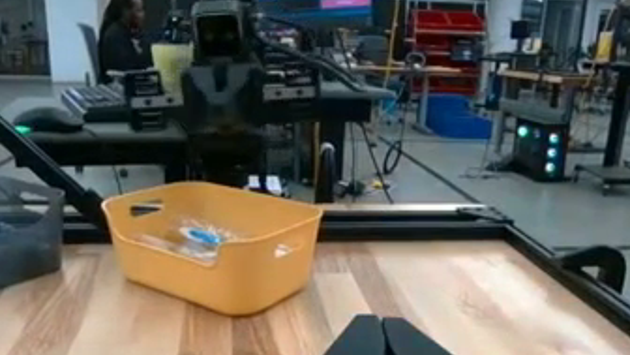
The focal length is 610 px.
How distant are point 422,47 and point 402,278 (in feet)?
16.451

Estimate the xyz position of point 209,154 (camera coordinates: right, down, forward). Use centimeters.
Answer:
(-12.6, -2.5, 73.0)

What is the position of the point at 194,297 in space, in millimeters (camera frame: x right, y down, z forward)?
(-115, 115, 573)

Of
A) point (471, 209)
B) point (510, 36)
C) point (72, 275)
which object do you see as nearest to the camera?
point (72, 275)

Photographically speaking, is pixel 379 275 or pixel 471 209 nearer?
pixel 379 275

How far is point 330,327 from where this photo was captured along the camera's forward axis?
0.543 meters

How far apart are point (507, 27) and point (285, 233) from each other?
5406 millimetres

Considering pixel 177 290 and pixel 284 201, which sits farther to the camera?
pixel 284 201

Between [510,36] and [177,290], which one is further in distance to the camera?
[510,36]

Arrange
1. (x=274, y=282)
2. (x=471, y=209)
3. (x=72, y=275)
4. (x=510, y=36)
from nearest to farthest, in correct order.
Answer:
(x=274, y=282)
(x=72, y=275)
(x=471, y=209)
(x=510, y=36)

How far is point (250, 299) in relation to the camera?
0.553 metres

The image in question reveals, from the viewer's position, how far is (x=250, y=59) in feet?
2.011

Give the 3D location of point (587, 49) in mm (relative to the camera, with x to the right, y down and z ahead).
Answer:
(2397, -1110, 5421)

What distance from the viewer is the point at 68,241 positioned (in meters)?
0.743

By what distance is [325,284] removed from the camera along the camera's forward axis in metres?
0.645

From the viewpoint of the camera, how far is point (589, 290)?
62.1 centimetres

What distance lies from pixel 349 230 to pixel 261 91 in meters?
0.293

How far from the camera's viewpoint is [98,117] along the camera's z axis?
4.191ft

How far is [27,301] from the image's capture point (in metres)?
0.580

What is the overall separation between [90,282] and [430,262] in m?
0.385

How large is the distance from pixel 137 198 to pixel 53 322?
18.2cm

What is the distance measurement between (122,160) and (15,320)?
0.649 meters

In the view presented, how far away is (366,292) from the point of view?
0.626 metres
